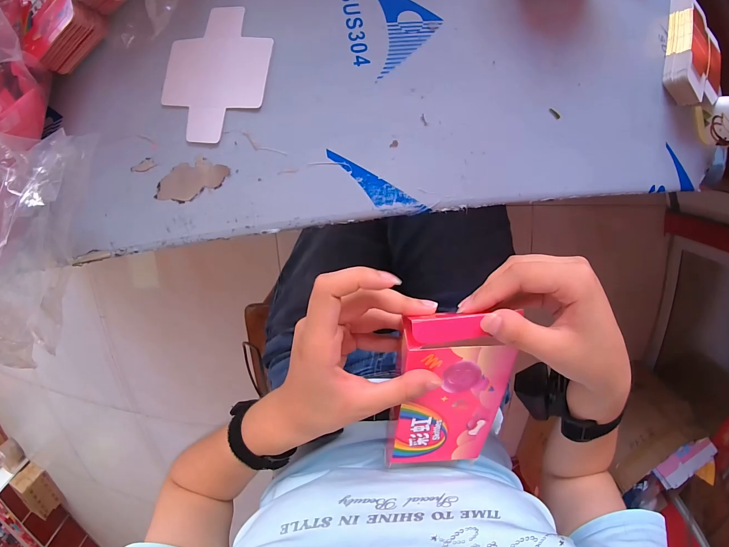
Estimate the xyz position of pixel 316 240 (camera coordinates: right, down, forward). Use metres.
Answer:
(-0.060, -0.042, 0.424)

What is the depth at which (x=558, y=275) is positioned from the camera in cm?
16.5

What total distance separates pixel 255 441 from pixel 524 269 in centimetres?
22.1

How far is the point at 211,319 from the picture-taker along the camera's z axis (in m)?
0.97

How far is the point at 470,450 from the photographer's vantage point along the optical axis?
9.15 inches

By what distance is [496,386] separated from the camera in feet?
0.67

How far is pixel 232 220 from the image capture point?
0.872 ft

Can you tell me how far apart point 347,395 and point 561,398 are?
187 millimetres

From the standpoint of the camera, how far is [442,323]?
0.610 ft

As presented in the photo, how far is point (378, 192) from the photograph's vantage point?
0.26 metres

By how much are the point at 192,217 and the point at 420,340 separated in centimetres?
21.1

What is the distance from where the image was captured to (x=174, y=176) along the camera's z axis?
251 millimetres

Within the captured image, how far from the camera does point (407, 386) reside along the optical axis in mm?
185

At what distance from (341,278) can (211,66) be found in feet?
0.69

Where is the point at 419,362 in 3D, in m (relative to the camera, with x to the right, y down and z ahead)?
(0.033, 0.052, 0.194)

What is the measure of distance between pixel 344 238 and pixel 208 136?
207 mm

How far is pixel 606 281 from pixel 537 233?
418 mm

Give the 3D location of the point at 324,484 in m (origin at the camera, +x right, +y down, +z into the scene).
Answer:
(-0.027, 0.158, 0.218)
